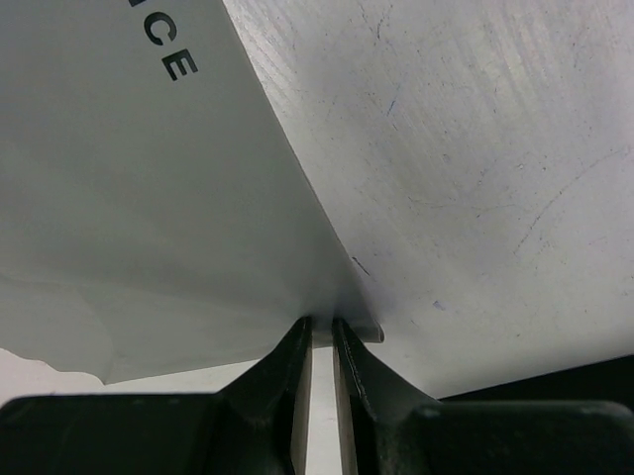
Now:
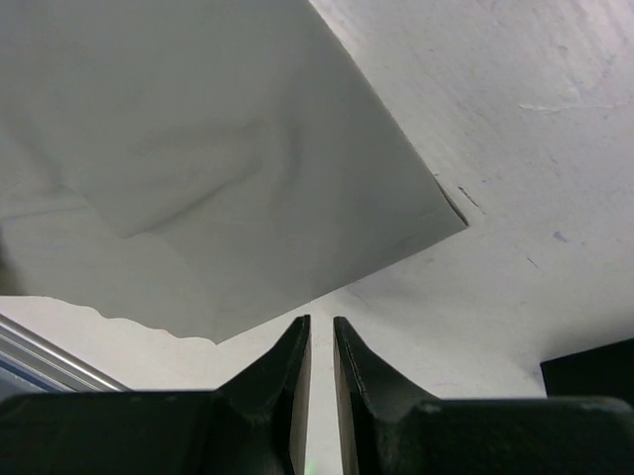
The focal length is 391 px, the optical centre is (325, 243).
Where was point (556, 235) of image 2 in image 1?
[435, 303]
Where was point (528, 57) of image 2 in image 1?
[418, 159]
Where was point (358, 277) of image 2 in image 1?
[255, 325]
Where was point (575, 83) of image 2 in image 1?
[455, 186]
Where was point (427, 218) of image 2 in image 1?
[323, 280]
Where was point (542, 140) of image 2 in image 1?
[427, 227]
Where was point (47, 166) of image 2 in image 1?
out of view
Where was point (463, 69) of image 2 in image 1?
[360, 159]
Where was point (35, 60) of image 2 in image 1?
out of view
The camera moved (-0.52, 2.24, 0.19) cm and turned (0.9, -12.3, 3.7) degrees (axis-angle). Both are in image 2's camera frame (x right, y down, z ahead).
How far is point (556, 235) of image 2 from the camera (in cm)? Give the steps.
In image 1: (435, 303)
Lens distortion: small
Without the rotation = (435, 303) rotated by (-0.9, 12.3, -3.7) degrees = (538, 304)
Parallax in y = 304 - 235 = 69 px
Pixels from centre = 304 - 243 = 61 px
Depth = (focal length * move down - pixels from centre * move ahead) / parallax = (391 * 2.24 - 61 * 0.19) / 69 = (875.84 - 11.59) / 69 = 864.25 / 69 = 12.5 cm
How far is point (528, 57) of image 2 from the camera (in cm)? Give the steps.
In image 1: (418, 159)
Lens distortion: small
Without the rotation = (418, 159) rotated by (-0.9, 12.3, -3.7) degrees = (506, 150)
Parallax in y = 150 - 57 = 93 px
Pixels from centre = 150 - 243 = -93 px
Depth = (focal length * move down - pixels from centre * move ahead) / parallax = (391 * 2.24 - (-93) * 0.19) / 93 = (875.84 - (-17.67)) / 93 = 893.51 / 93 = 9.6 cm
